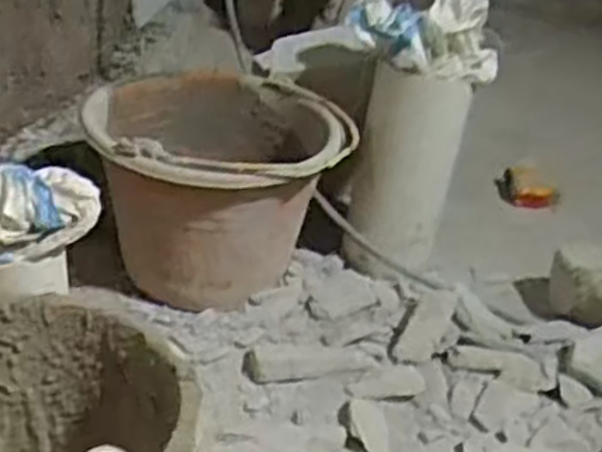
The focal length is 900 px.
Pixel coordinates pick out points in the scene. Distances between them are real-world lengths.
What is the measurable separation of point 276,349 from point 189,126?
32.8 cm

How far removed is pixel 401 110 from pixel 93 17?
2.364ft

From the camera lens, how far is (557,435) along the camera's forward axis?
33.12 inches

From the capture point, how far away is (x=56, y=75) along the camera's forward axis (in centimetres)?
139.7

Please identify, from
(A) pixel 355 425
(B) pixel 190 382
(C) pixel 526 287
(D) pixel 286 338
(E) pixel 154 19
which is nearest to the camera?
(B) pixel 190 382

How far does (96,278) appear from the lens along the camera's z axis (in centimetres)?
107.8

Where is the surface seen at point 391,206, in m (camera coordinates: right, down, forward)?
(0.107, -0.023, 1.057)

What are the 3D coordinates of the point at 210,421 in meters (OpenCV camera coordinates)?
(-0.087, 0.188, 0.864)

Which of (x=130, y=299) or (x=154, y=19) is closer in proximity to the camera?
(x=130, y=299)

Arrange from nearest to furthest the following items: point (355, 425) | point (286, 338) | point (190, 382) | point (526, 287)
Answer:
1. point (190, 382)
2. point (355, 425)
3. point (286, 338)
4. point (526, 287)

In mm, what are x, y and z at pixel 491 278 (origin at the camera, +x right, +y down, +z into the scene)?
(238, 65, 1115)

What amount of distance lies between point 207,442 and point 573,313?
0.459 m

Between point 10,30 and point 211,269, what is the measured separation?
0.474m

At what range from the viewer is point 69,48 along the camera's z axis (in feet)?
4.736

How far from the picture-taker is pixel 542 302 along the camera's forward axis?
110.6 centimetres

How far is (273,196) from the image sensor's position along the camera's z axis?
3.114ft

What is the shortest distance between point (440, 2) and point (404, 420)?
1.543 feet

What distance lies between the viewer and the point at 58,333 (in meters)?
0.694

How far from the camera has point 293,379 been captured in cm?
92.4

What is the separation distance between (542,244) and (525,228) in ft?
0.120

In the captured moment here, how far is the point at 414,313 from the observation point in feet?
3.276

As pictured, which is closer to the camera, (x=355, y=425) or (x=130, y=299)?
(x=355, y=425)

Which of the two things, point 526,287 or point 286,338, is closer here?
point 286,338
